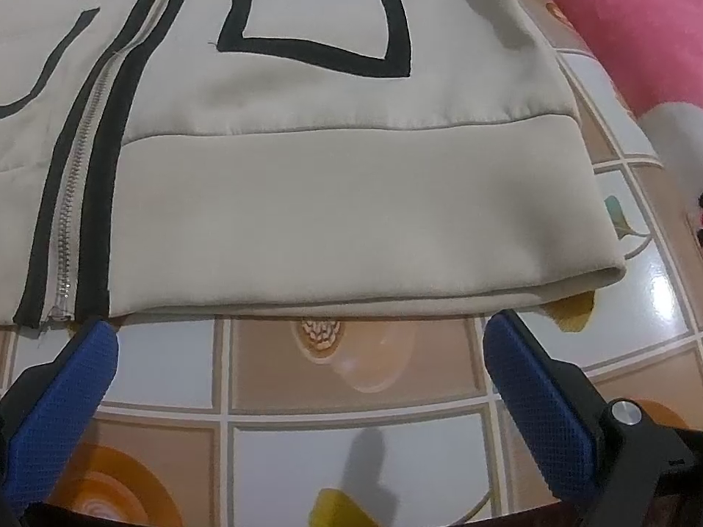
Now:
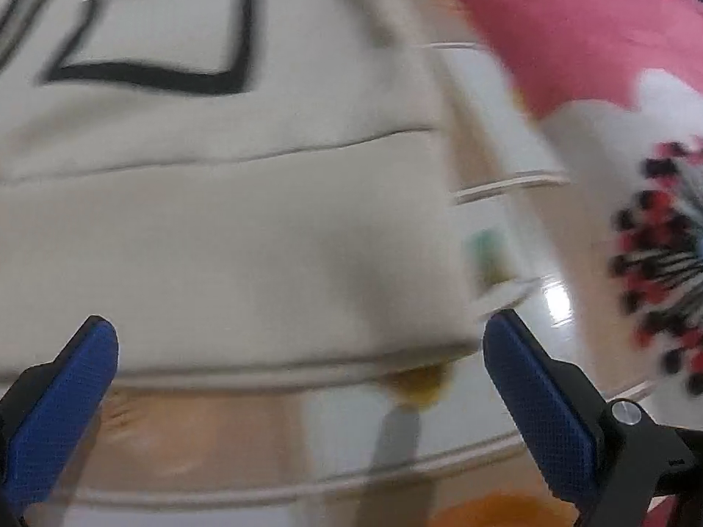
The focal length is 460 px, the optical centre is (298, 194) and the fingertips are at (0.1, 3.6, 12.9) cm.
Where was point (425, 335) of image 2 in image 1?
[581, 270]
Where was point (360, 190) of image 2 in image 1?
[518, 158]
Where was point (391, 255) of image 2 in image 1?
[549, 209]
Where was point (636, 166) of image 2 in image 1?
out of view
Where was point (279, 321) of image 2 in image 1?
[461, 259]
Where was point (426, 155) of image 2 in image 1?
[571, 134]
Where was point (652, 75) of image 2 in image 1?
out of view
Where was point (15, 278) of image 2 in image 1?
[210, 219]
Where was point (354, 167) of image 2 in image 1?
[511, 140]
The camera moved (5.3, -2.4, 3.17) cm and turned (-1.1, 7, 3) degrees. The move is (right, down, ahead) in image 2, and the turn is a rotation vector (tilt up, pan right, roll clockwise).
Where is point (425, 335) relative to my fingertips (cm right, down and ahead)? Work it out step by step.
In image 1: (581, 270)
Lens distortion: large, but it mostly cancels out here
With the camera's turn undone = (581, 270) rotated by (1.1, -7, -3) degrees = (511, 244)
Parallax in y = 244 - 335 = -91 px
Pixels from centre = 244 - 194 = 50 px
Depth = (focal length * move down - pixels from centre * move ahead) / parallax = (460 * (-2.4) - 50 * 3.17) / (-91) = (-1104 - 158.5) / (-91) = -1262.5 / (-91) = 13.9 cm
Right of the camera ≈ 4.1 cm
Down from the camera ≈ 4.5 cm
Offset = (right, down, depth) - fingertips = (4.1, 4.5, 13.9) - (0.1, 3.6, 12.9) = (4.0, 0.9, 1.0) cm
Between the fingers? maybe
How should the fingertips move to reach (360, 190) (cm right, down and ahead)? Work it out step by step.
In image 1: (518, 158)
Lens distortion: too large to triangulate
Depth by eye ≈ 17.2 cm
Right of the camera = (x - centre x) * depth / focal length = (360 - 298) * 17.2 / 460 = 2.3 cm
Down from the camera = (y - centre y) * depth / focal length = (190 - 194) * 17.2 / 460 = -0.1 cm
Offset = (right, down, depth) - fingertips = (2.3, -0.1, 17.2) - (0.1, 3.6, 12.9) = (2.2, -3.7, 4.3) cm
Between the fingers? no
